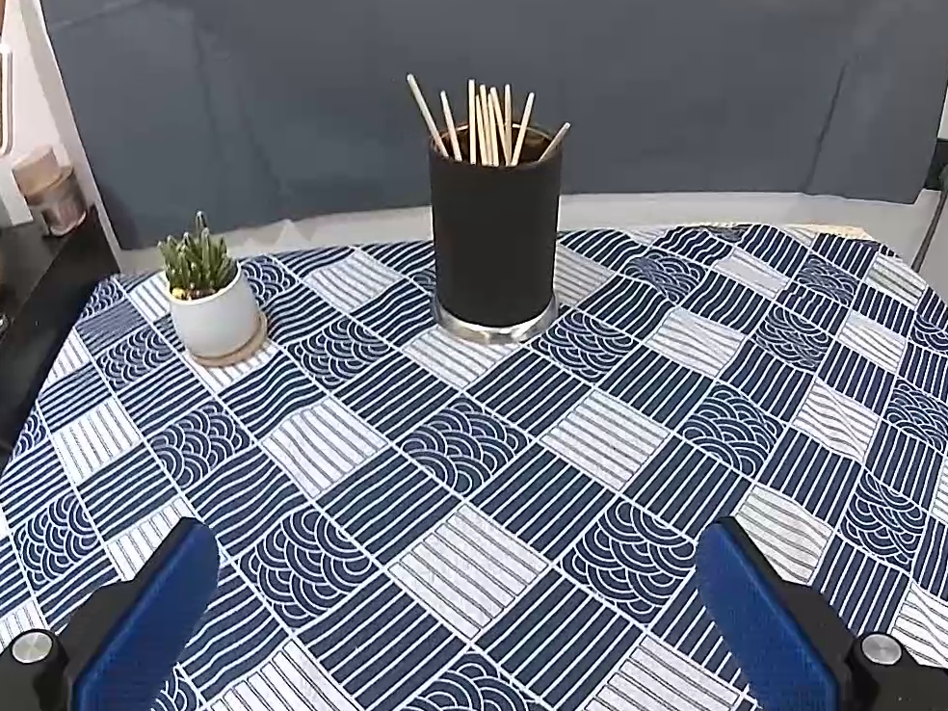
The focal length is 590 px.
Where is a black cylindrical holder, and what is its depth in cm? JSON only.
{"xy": [495, 218], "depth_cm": 44.3}
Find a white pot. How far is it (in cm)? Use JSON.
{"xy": [217, 323], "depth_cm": 47.4}
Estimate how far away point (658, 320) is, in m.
0.527
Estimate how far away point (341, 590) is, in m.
0.349
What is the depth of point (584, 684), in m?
0.297
